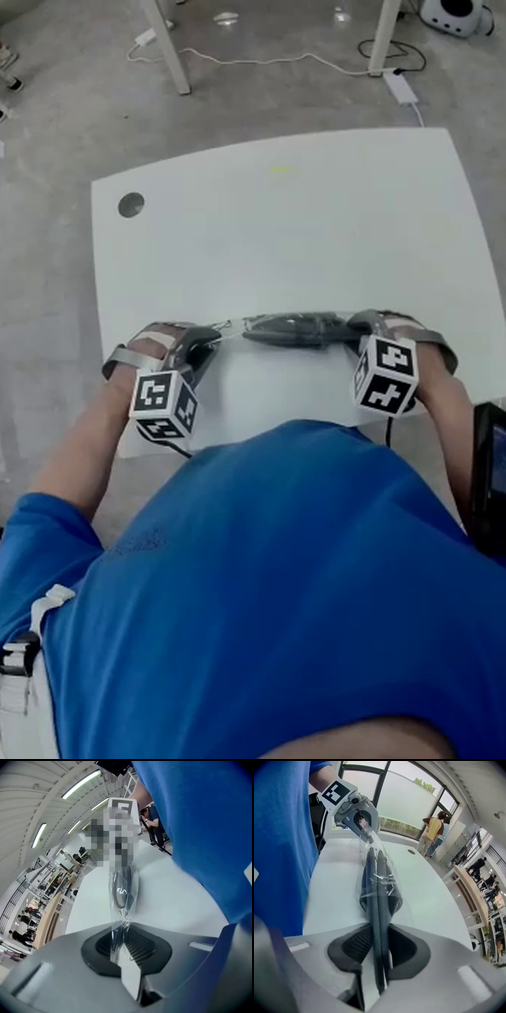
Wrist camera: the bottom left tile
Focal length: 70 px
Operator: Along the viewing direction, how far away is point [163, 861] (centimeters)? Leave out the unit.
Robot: 26.1
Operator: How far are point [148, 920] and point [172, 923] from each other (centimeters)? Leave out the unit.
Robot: 5.7
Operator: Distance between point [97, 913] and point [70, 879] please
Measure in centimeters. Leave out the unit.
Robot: 447.7
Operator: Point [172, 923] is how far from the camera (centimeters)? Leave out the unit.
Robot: 13.9
